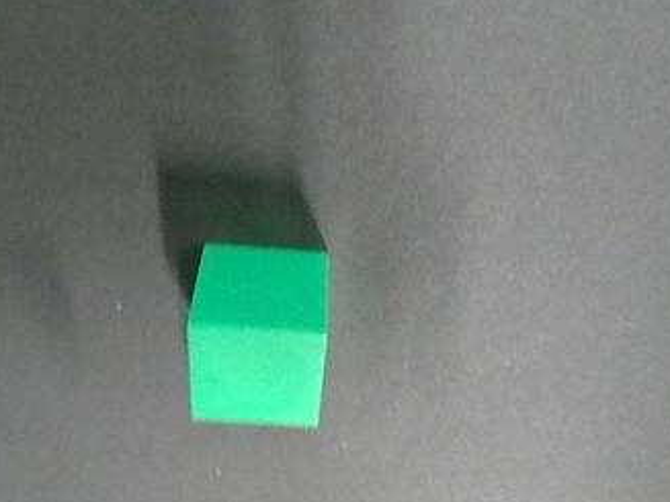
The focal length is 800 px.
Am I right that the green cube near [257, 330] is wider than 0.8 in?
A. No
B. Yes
B
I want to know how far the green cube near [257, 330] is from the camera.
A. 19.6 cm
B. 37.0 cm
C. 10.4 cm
A
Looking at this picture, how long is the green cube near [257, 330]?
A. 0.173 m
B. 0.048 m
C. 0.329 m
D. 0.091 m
B
